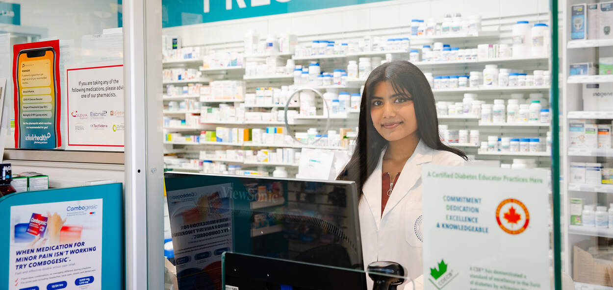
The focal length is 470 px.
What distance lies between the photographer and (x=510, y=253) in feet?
2.94

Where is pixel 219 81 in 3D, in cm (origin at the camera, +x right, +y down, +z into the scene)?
(-79, -58, 431)

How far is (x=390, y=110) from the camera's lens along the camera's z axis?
1.28m

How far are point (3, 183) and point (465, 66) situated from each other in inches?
59.4

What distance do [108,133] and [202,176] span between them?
0.56 metres

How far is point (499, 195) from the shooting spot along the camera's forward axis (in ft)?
2.97

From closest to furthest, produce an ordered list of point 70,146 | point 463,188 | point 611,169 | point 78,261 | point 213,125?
point 463,188 → point 611,169 → point 78,261 → point 70,146 → point 213,125

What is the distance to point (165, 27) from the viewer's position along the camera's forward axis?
5.43 feet

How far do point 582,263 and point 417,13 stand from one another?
1.10 meters

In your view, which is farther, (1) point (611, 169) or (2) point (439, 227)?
(1) point (611, 169)

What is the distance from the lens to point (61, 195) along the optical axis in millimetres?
1413

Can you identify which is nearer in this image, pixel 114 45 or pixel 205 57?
pixel 114 45

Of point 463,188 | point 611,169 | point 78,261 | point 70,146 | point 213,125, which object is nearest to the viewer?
point 463,188

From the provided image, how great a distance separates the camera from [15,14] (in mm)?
2006

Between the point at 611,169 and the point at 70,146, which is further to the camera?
the point at 70,146

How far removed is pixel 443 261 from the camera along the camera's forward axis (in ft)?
3.15

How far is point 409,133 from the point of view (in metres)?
1.24

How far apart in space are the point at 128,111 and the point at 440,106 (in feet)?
3.15

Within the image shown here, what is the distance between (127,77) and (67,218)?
47cm

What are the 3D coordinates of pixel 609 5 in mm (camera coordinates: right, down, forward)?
(650, -299, 1010)

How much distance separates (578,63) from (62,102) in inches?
65.6

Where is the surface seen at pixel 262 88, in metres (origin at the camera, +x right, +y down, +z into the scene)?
(-0.27, -0.34, 2.86)

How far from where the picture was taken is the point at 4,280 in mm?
1291
